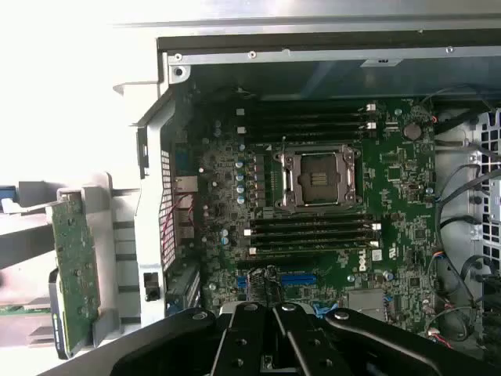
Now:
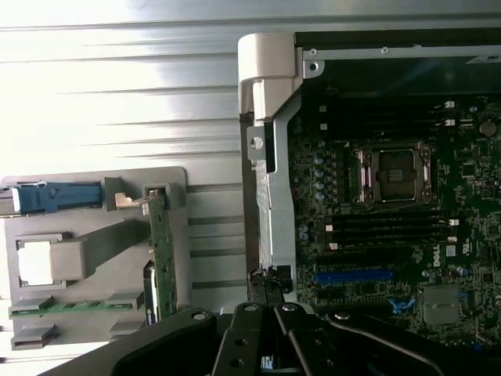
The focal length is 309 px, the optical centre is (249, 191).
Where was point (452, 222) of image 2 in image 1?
[374, 226]
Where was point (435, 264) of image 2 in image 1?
[361, 268]
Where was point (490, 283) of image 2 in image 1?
[417, 288]
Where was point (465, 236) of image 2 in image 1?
[391, 241]
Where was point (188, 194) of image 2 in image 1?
[112, 198]
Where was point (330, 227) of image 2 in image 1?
[248, 231]
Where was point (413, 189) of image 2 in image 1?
[337, 192]
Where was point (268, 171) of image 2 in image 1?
[142, 177]
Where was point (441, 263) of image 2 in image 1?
[367, 268]
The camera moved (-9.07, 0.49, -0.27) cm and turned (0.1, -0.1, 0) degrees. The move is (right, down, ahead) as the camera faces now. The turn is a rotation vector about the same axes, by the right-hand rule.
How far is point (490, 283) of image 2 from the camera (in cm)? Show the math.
Match in image 1: (417, 288)
Lens distortion: small
With the camera's turn undone = (417, 288) rotated by (-0.1, 0.1, 0) degrees = (418, 289)
Parallax in x = 418 − 490 = -72 px
Pixels from centre = 418 − 249 = 169 px
Depth = (focal length × move right − pixels from centre × move ahead) ÷ parallax = (309 × (-9.07) − 169 × (-0.27)) ÷ (-72) = (-2802.63 − (-45.63)) ÷ (-72) = -2757 ÷ (-72) = 38.3 cm
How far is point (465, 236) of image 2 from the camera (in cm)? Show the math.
Match in image 1: (391, 241)
Lens distortion: small
With the camera's turn undone = (391, 241) rotated by (-0.1, 0.1, 0) degrees = (392, 242)
Parallax in x = 392 − 465 = -73 px
Pixels from centre = 392 − 249 = 143 px
Depth = (focal length × move right − pixels from centre × move ahead) ÷ parallax = (309 × (-9.07) − 143 × (-0.27)) ÷ (-73) = (-2802.63 − (-38.61)) ÷ (-73) = -2764.02 ÷ (-73) = 37.9 cm
